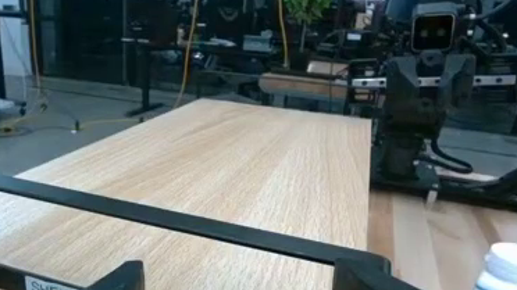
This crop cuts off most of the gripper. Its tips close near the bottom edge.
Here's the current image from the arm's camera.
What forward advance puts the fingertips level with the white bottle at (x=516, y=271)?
8.1 in
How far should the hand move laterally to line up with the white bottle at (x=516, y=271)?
Right: 9.1 in
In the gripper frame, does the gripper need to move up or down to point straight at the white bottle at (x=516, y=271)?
Down
